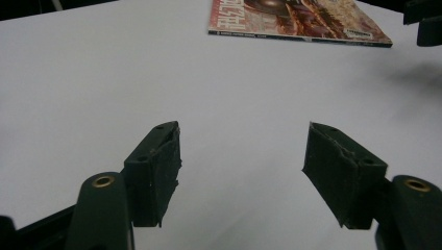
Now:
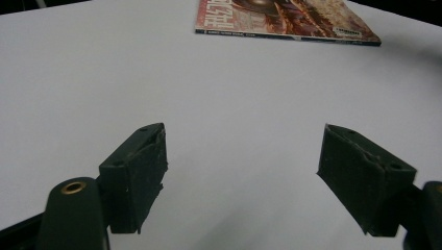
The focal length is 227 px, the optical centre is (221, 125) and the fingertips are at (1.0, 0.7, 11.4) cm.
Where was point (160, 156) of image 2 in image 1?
[175, 153]
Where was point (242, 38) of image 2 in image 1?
[253, 39]
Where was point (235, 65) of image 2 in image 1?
[246, 65]
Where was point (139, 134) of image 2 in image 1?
[156, 132]
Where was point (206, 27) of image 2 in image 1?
[219, 28]
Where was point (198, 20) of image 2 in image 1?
[211, 21]
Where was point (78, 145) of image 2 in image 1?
[98, 141]
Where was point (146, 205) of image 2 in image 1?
[165, 200]
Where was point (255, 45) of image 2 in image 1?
[266, 46]
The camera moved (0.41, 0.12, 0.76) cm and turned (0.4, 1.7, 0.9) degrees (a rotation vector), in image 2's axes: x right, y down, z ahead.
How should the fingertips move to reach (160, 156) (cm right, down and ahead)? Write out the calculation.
Same point in image 1: (175, 153)
Lens distortion: small, but the parallax is too slight for a reliable depth
Estimated depth ~ 9.0 cm
Right of the camera = (x - centre x) * depth / focal length = (160 - 221) * 9.0 / 227 = -2.4 cm
Down from the camera = (y - centre y) * depth / focal length = (156 - 125) * 9.0 / 227 = 1.2 cm
Offset = (right, down, depth) - fingertips = (-2.4, 1.2, 9.0) - (1.0, 0.7, 11.4) = (-3.4, 0.5, -2.4) cm
Between the fingers? maybe
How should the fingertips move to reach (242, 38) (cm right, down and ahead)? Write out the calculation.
Same point in image 1: (253, 39)
Lens distortion: small
Without the rotation = (253, 39) rotated by (-0.4, -1.7, -0.9) degrees = (245, 41)
Disparity in x = 245 - 242 = 3 px, too small to triangulate
Estimated depth ~ 30.5 cm
Right of the camera = (x - centre x) * depth / focal length = (242 - 221) * 30.5 / 227 = 2.8 cm
Down from the camera = (y - centre y) * depth / focal length = (38 - 125) * 30.5 / 227 = -11.7 cm
Offset = (right, down, depth) - fingertips = (2.8, -11.7, 30.5) - (1.0, 0.7, 11.4) = (1.8, -12.4, 19.1) cm
Between the fingers? no
